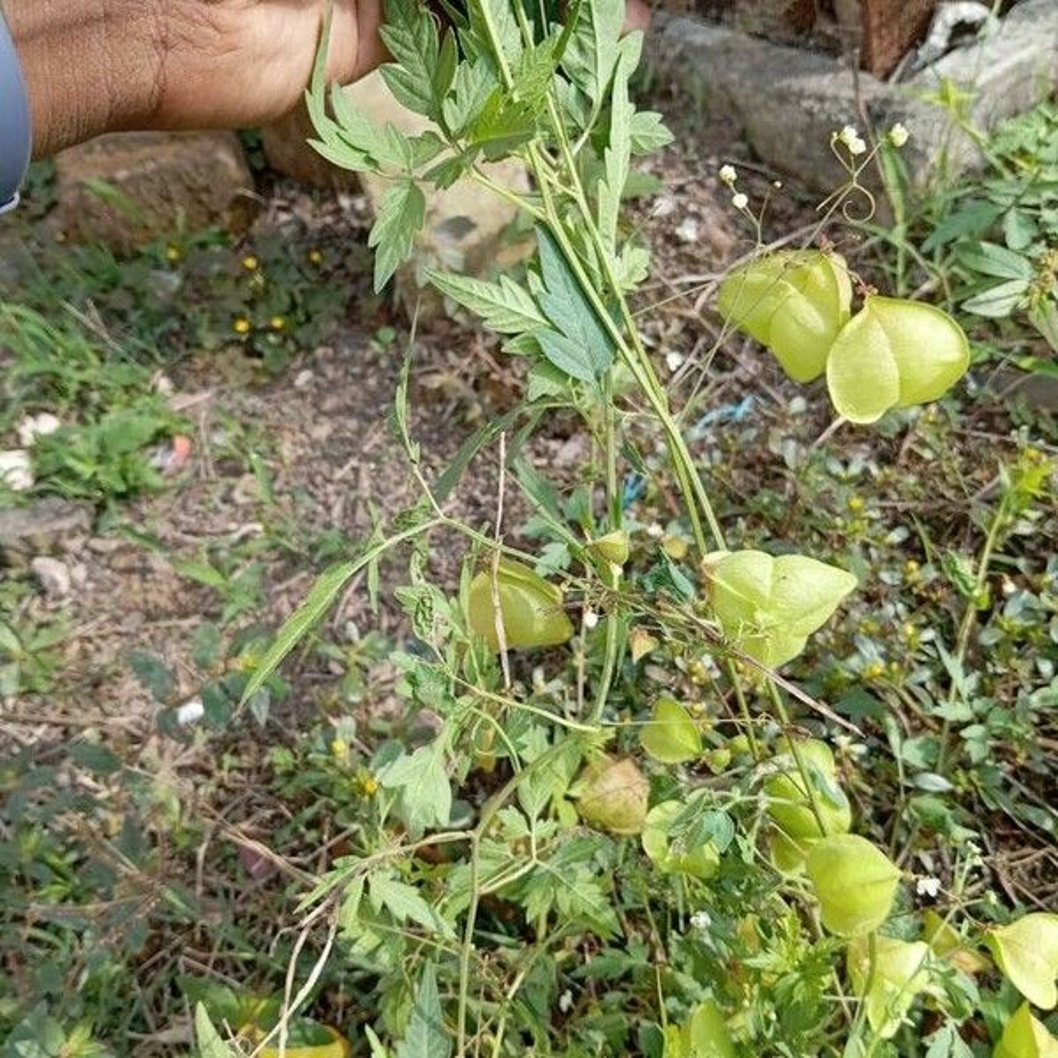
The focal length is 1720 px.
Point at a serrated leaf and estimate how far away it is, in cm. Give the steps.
Pixel: (570, 318)
Edges: (538, 228), (591, 379)
Size in pixels = sqrt((591 - 538)^2 + (379 - 228)^2) = 160 px
Actual size ≈ 4.5 cm
Distance from the camera = focal length * actual size / size in pixels = 1720 * 4.5 / 160 = 48.4 cm
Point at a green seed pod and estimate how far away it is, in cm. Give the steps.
Pixel: (774, 600)
Edges: (713, 600), (840, 600)
Size in pixels = 840 - 713 = 127 px
Actual size ≈ 3.5 cm
Distance from the camera = focal length * actual size / size in pixels = 1720 * 3.5 / 127 = 47.4 cm
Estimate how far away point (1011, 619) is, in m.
0.668
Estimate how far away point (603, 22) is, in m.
0.477
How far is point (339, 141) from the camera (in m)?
0.461
